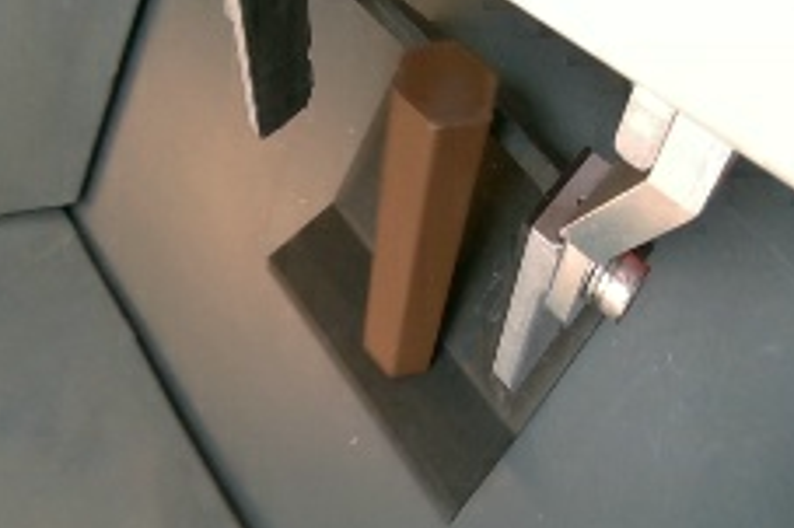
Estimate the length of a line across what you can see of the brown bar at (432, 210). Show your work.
Physical span ≈ 2.6 cm
Endpoints: (384, 201), (463, 217)
Apparent span = √((463 - 384)² + (217 - 201)²) = 81 px
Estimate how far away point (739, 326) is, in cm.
19.1
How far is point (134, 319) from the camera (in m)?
0.368
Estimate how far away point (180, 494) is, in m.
0.323
